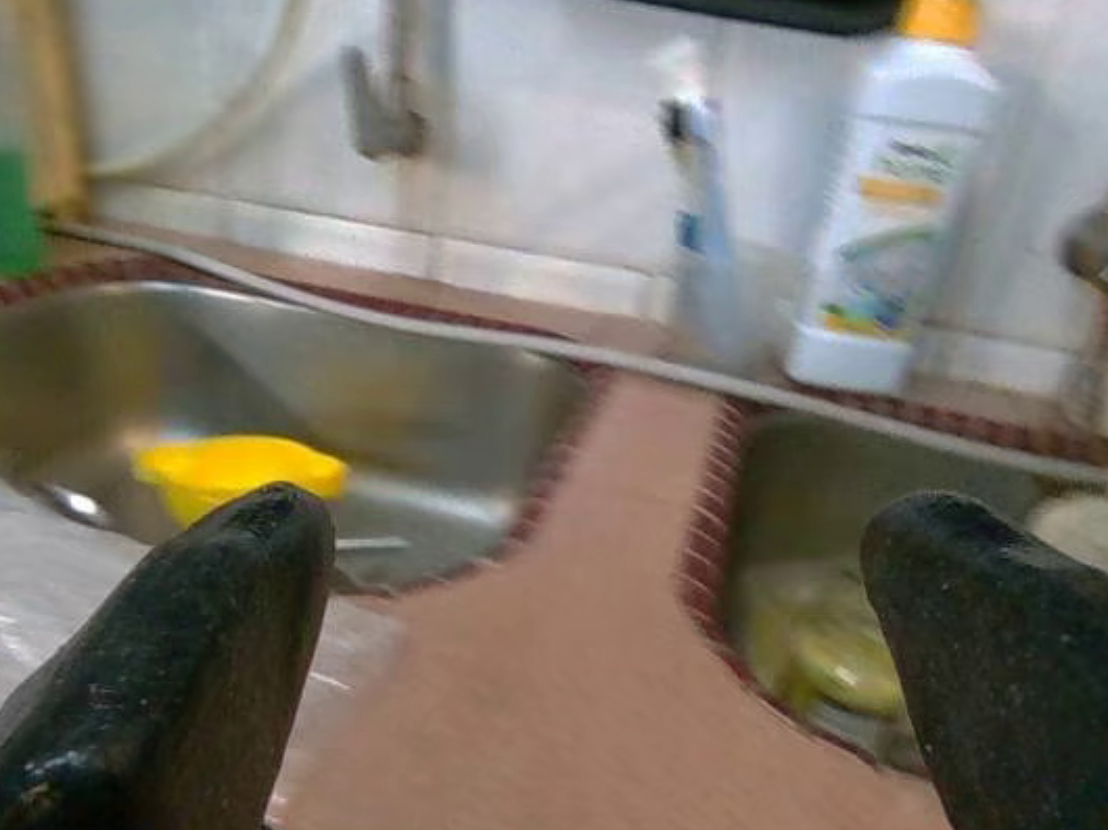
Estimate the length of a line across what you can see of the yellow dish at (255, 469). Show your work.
Real span ~ 11.9 cm
Endpoints: (157, 488), (331, 456)
Span in the image = sqrt((331 - 157)**2 + (488 - 456)**2) = 177 px
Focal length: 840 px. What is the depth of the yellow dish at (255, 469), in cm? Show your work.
Depth = focal length * real span / span in the image = 840 * 11.9 / 177 = 56.5 cm
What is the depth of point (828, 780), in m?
0.248
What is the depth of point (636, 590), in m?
0.328
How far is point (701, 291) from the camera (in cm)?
51.5
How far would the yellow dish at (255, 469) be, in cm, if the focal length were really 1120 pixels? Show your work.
Depth = focal length * real span / span in the image = 1120 * 11.9 / 177 = 75.3 cm
